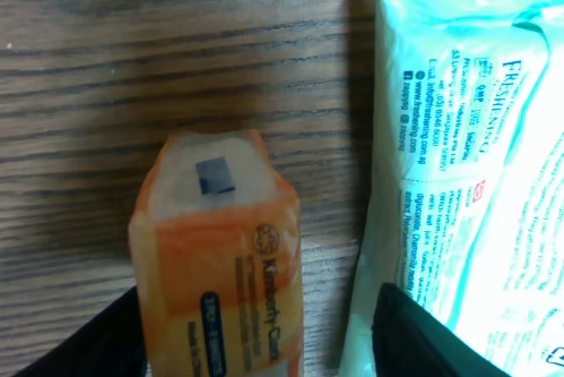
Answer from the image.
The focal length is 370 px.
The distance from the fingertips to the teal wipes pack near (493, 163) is 7 cm.
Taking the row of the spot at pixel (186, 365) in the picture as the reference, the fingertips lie above it.
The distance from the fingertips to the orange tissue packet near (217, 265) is 4 cm.
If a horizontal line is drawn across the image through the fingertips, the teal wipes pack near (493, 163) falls above it.
